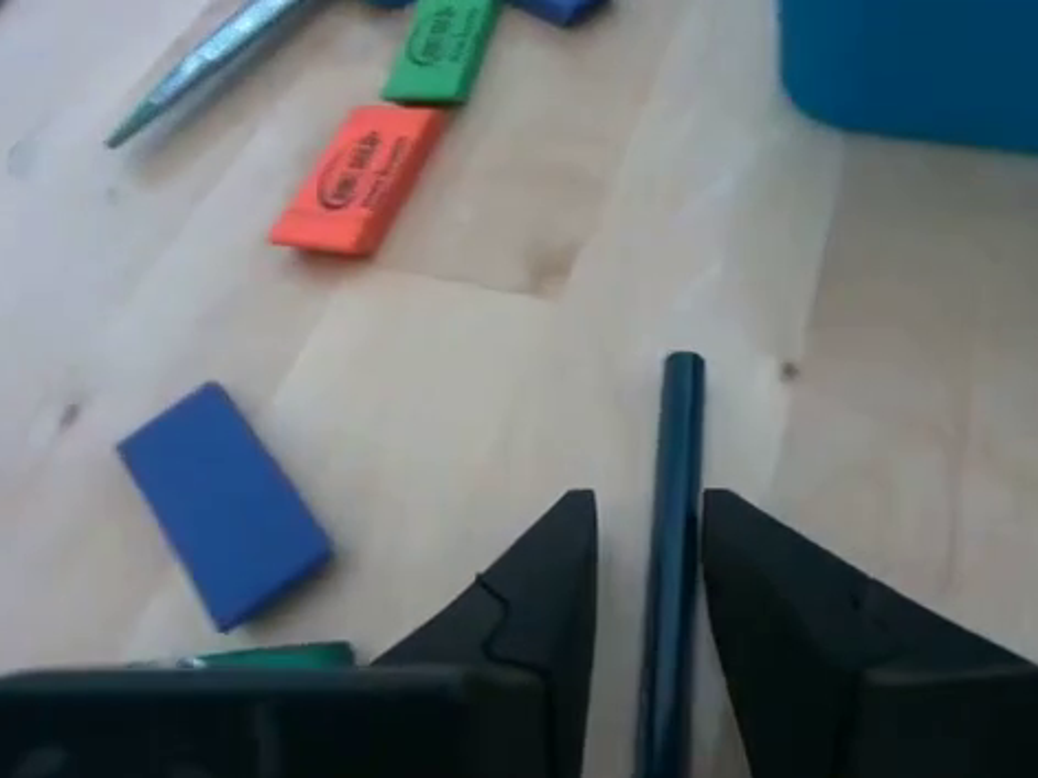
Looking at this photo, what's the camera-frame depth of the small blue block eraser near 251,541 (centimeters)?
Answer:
12.1 centimeters
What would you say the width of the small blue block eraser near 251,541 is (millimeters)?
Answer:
22 millimeters
